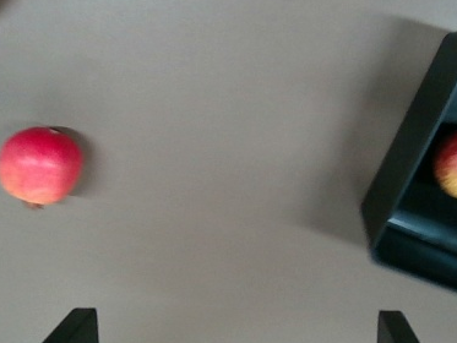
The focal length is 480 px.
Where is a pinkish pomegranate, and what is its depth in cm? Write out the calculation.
Location: (38, 163)
Endpoints: (5, 143), (72, 186)
Size in pixels = √((72 - 5)² + (186 - 143)²) = 80 px
True size ≈ 7.5 cm
Distance = focal length · true size / size in pixels = 480 · 7.5 / 80 = 45.0 cm
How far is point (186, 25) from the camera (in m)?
0.486
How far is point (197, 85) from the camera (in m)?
0.504
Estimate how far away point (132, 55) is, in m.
0.495
